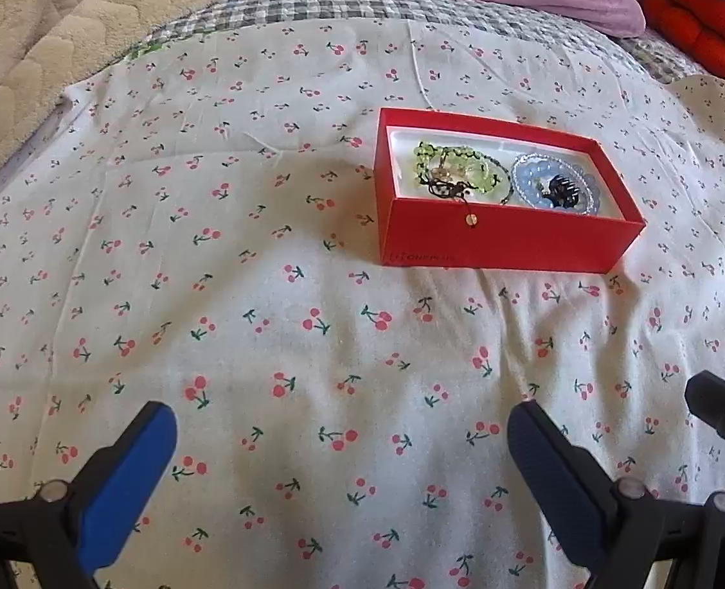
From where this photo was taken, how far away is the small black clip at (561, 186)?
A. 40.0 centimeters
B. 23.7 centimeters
B
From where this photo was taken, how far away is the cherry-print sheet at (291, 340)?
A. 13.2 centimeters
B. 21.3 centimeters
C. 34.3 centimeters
B
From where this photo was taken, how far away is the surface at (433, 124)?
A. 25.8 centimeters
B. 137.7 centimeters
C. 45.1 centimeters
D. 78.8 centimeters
A
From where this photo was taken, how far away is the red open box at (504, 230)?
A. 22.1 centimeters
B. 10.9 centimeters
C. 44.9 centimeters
A
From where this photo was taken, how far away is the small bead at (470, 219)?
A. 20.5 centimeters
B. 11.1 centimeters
A
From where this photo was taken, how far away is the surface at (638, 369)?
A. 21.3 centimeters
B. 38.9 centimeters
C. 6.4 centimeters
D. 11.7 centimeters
A
